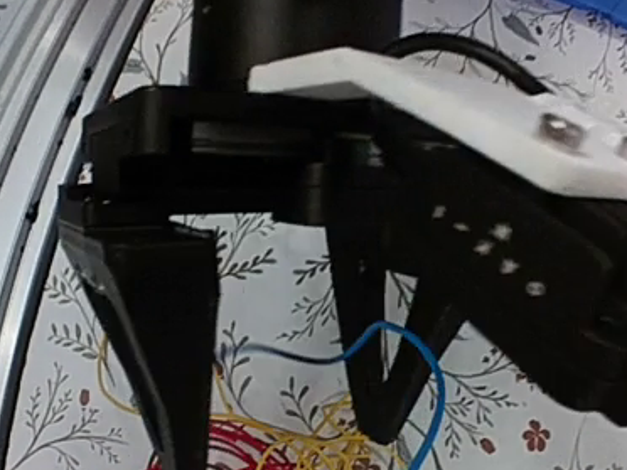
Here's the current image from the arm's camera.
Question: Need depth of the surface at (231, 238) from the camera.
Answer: about 12.0 inches

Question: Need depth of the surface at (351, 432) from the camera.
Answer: about 10.8 inches

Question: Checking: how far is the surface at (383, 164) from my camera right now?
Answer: about 4.9 inches

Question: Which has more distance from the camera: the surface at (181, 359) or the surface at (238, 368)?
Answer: the surface at (238, 368)

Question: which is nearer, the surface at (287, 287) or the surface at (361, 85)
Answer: the surface at (361, 85)

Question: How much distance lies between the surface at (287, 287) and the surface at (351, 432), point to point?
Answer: about 3.2 inches

